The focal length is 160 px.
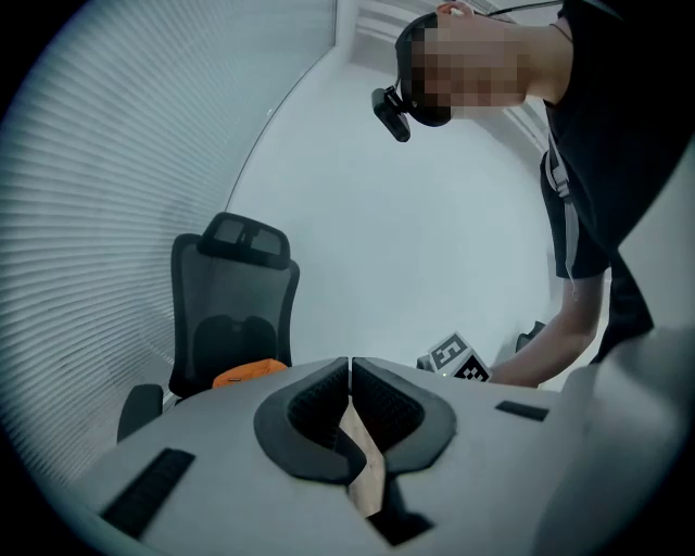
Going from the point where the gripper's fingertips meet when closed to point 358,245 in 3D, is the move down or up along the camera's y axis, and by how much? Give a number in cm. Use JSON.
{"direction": "up", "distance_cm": 21.6}

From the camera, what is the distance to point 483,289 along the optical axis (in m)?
0.88

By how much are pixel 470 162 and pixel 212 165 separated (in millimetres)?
1393

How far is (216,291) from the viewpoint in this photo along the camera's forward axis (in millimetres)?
503

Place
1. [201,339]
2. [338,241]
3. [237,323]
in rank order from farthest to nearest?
[338,241], [237,323], [201,339]

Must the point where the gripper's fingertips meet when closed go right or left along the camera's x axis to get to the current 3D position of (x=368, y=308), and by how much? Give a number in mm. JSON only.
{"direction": "right", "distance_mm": 105}

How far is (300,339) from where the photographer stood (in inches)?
33.72

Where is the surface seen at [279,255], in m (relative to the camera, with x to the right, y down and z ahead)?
(-0.300, -0.094, 0.686)

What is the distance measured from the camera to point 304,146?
745 millimetres

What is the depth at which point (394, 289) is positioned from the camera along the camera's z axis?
867 mm

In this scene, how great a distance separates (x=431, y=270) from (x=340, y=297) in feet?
1.73

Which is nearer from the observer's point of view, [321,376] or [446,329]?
[321,376]

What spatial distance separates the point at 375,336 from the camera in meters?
0.89

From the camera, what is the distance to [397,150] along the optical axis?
2.570ft

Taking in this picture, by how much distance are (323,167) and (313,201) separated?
202mm

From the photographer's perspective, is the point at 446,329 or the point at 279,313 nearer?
the point at 279,313

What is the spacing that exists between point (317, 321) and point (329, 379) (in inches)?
31.95

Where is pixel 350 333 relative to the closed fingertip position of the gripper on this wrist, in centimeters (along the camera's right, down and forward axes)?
(0.5, 26.6, 77.5)

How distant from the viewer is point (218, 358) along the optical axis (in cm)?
46.2

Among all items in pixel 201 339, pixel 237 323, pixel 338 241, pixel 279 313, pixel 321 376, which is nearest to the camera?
pixel 321 376

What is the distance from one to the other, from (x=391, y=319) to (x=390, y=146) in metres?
1.00

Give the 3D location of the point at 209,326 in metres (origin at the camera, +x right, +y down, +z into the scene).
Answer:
(-0.487, 0.174, 0.460)

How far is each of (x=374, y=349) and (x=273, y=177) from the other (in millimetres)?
1109

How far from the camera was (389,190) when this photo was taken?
813 mm

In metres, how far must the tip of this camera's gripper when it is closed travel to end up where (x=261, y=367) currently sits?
0.57

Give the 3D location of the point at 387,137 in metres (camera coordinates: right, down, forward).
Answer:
(0.232, -0.828, 0.781)

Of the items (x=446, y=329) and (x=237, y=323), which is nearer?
(x=237, y=323)
